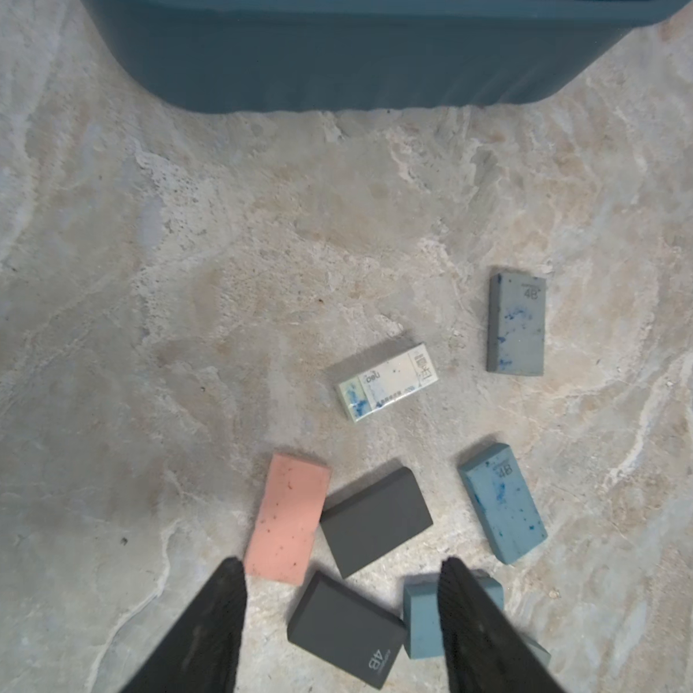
Carrying the labelled white eraser seen at (404, 373) to the pink eraser seen at (277, 556) means a horizontal move to the left in the frame.
The vertical direction in the picture that takes the pink eraser seen at (277, 556) to the labelled white eraser seen at (404, 373) is up.
